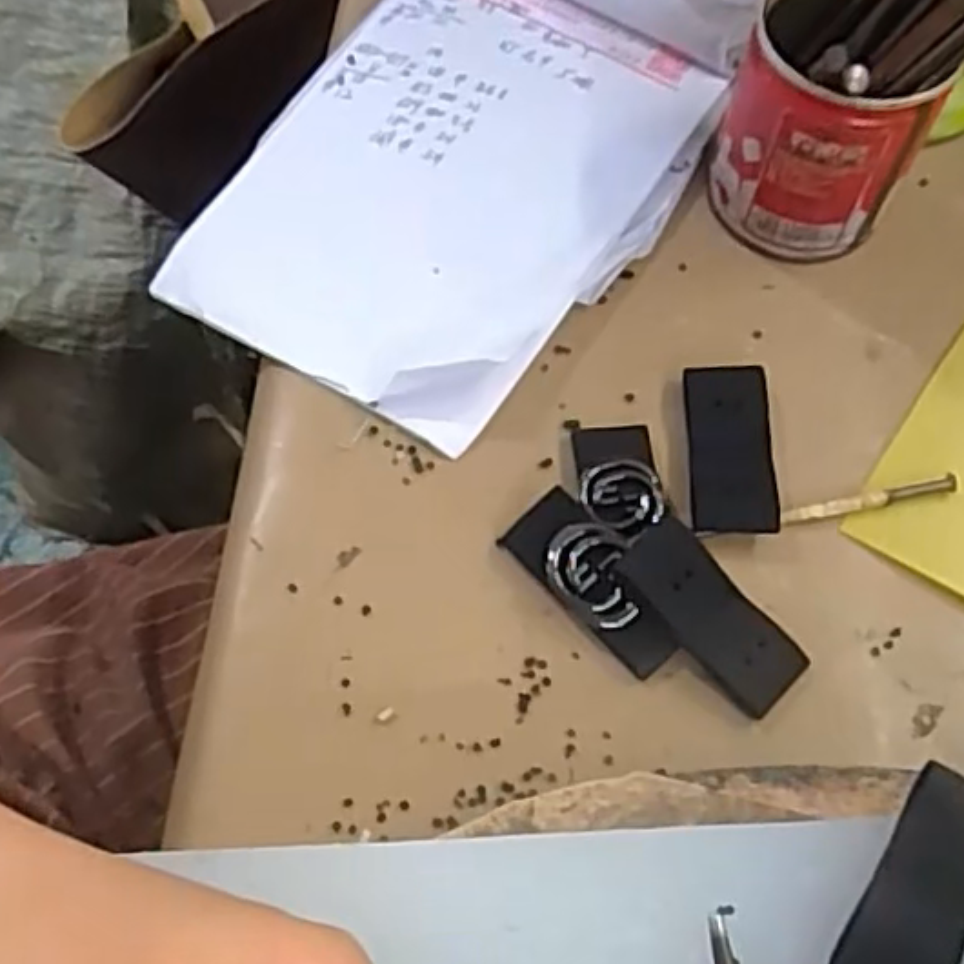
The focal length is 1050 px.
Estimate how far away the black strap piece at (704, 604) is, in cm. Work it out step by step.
Opposite edges: (632, 536), (783, 697)
Physical span ~ 6.5 cm
Span in pixels = sqrt((783 - 632)**2 + (697 - 536)**2) = 221 px
Depth = focal length * physical span / span in pixels = 1050 * 6.5 / 221 = 30.9 cm
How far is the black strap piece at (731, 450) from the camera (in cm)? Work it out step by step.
Opposite edges: (726, 365), (736, 537)
Physical span ~ 5.6 cm
Span in pixels = sqrt((736 - 726)**2 + (537 - 365)**2) = 172 px
Depth = focal length * physical span / span in pixels = 1050 * 5.6 / 172 = 34.2 cm
